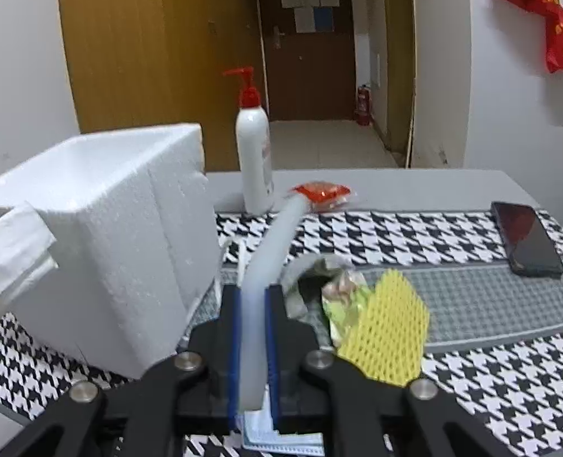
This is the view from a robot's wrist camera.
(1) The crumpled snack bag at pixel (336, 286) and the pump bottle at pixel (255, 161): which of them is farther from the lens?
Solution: My answer is the pump bottle.
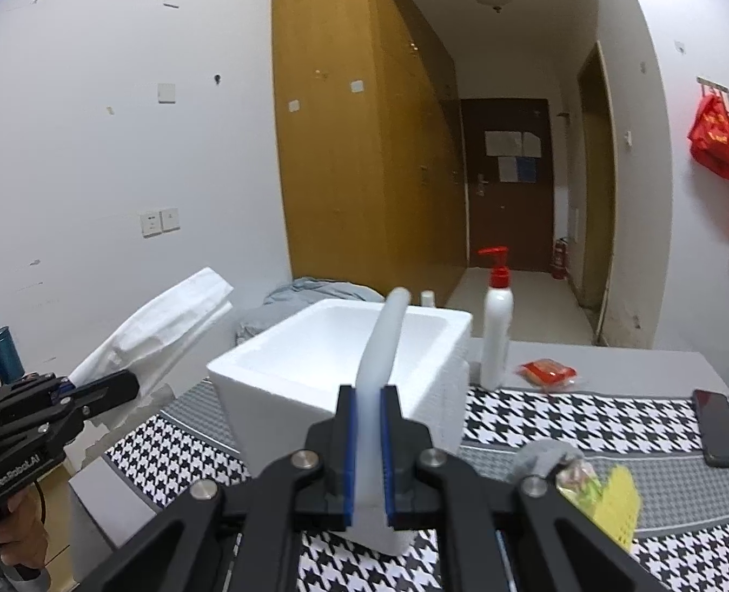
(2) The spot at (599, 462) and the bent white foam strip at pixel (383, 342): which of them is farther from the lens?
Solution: My answer is the spot at (599, 462).
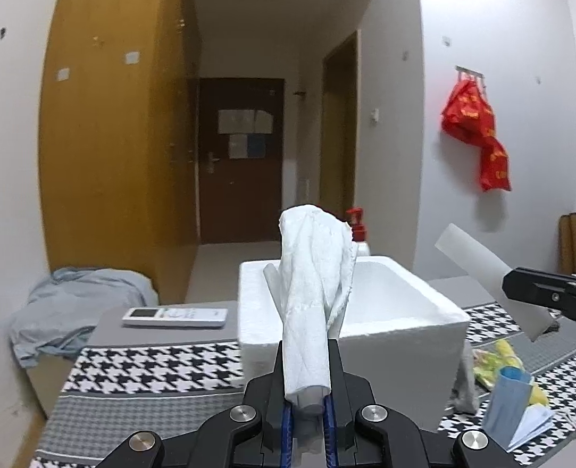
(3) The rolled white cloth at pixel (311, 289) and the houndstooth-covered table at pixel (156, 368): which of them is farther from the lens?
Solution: My answer is the houndstooth-covered table.
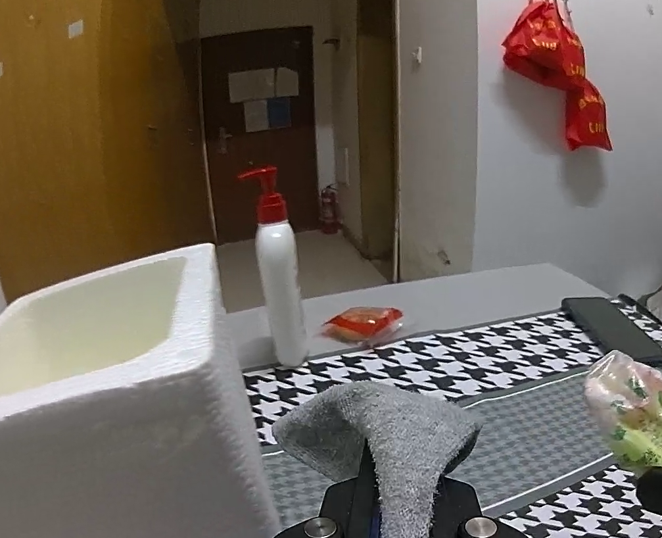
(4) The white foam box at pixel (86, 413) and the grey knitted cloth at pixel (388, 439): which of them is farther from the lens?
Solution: My answer is the white foam box.
